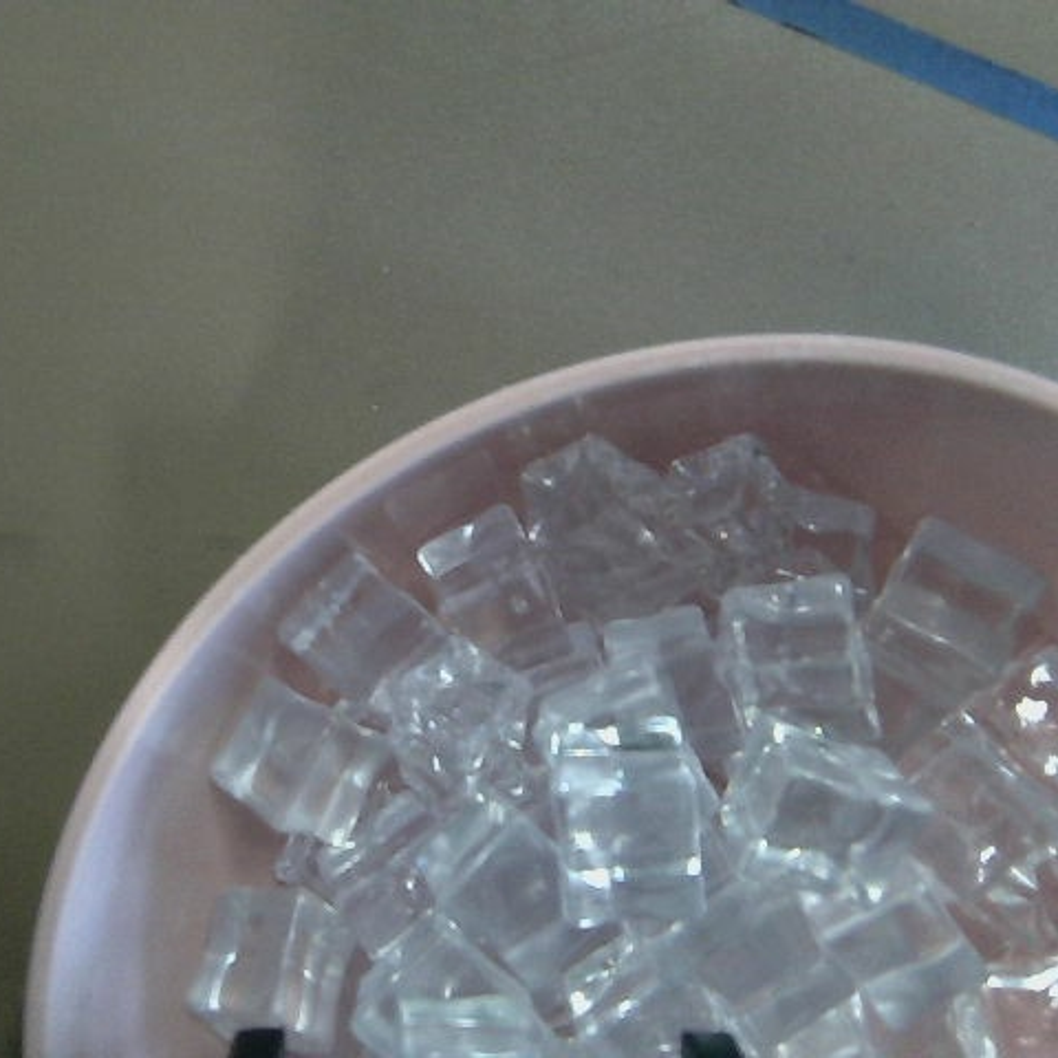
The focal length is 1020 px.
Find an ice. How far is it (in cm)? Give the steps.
Pixel: (276, 942)
Edges: (205, 953), (342, 980)
Size in pixels = sqrt((342 - 205)^2 + (980 - 953)^2) = 140 px
Real size: about 2.6 cm
Depth = focal length * real size / size in pixels = 1020 * 2.6 / 140 = 18.9 cm
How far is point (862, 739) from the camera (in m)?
0.179
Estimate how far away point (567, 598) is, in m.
0.186
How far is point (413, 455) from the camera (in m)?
0.132
